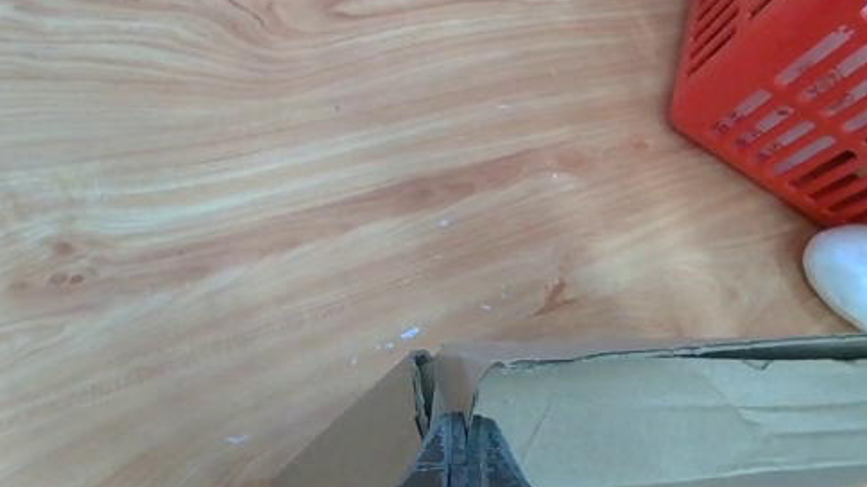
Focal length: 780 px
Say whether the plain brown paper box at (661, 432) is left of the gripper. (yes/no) No.
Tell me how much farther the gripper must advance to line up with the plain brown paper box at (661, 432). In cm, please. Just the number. 1.5
